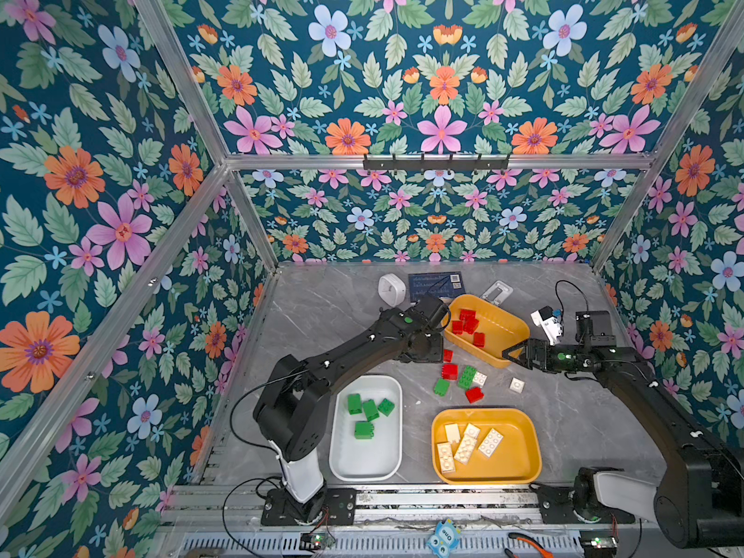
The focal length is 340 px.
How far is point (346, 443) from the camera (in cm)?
84.4
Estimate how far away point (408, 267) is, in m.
1.21
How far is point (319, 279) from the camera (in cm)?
118.7
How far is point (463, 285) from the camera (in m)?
1.15
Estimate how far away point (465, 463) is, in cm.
79.0
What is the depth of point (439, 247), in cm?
120.8
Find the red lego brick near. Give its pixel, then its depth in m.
(474, 395), 0.911 m
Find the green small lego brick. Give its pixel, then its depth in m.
(441, 387), 0.928 m
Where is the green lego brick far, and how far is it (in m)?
(386, 406), 0.878 m
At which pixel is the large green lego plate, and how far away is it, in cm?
(469, 373), 94.2 cm
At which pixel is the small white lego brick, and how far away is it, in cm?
(453, 433), 84.0 cm
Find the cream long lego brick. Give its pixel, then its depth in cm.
(446, 454), 81.3 cm
